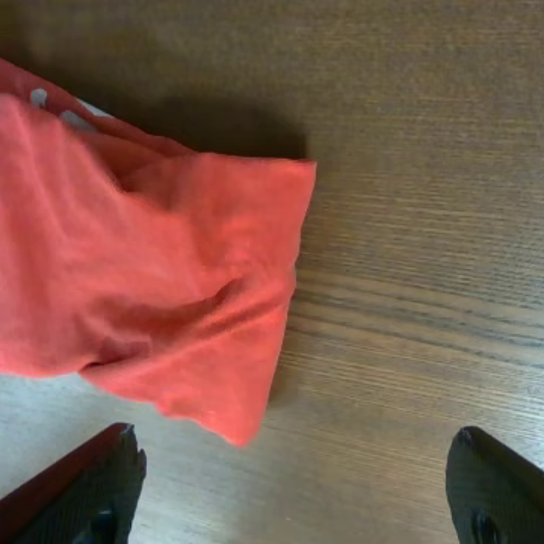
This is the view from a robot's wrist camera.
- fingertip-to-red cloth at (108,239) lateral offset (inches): 3 left
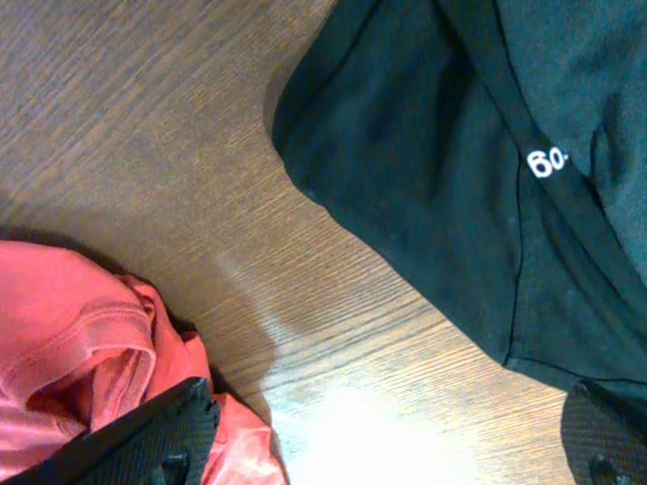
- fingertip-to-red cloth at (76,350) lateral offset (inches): 7 left
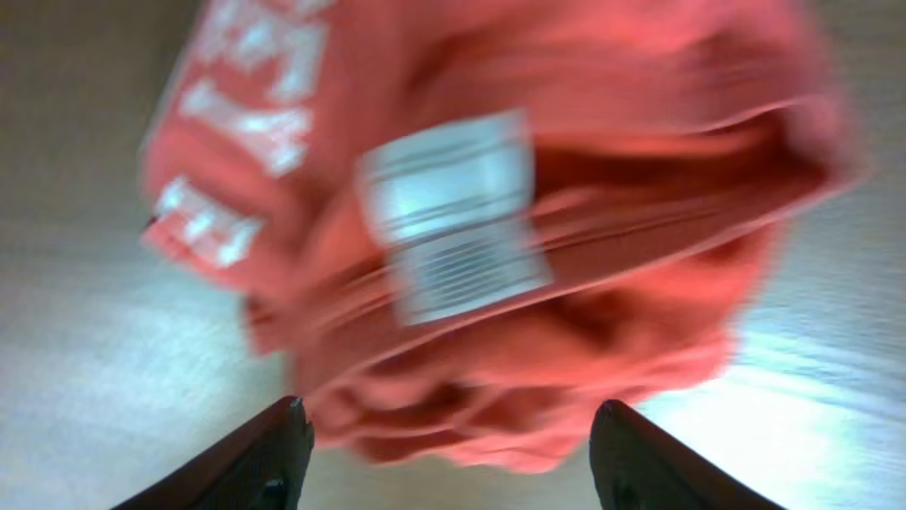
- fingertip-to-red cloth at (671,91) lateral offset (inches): 3 right
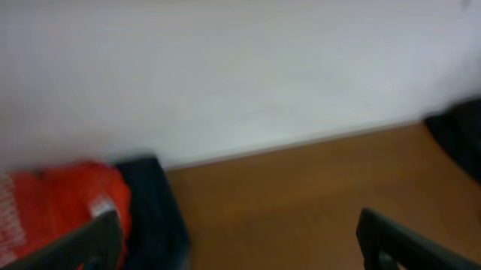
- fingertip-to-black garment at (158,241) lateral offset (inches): 5 left
